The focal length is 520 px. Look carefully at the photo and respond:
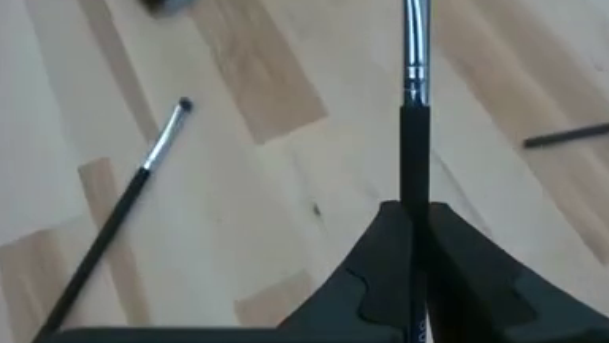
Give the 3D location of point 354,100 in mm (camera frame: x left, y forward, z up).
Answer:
(-31, 308, 42)

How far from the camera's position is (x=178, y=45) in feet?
1.060

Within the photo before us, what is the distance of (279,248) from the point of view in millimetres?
265

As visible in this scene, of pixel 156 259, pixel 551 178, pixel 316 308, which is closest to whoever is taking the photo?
pixel 316 308

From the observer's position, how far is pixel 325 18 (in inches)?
13.27

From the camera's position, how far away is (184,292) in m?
0.254

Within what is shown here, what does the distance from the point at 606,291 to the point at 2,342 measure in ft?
0.937

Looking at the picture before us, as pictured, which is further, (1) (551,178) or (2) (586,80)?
(2) (586,80)

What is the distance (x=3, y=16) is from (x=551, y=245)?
1.138 feet

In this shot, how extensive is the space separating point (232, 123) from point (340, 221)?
0.276 ft

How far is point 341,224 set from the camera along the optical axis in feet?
0.890

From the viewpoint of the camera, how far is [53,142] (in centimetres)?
29.0

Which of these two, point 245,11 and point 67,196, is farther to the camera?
point 245,11

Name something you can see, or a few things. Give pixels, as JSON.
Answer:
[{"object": "thin brush", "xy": [411, 32]}]

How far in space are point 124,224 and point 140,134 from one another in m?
0.053

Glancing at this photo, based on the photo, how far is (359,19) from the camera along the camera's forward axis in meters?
0.338

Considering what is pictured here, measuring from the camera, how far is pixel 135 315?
24.9 cm

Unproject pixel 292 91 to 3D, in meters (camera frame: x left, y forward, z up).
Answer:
(0.006, 0.309, 0.048)
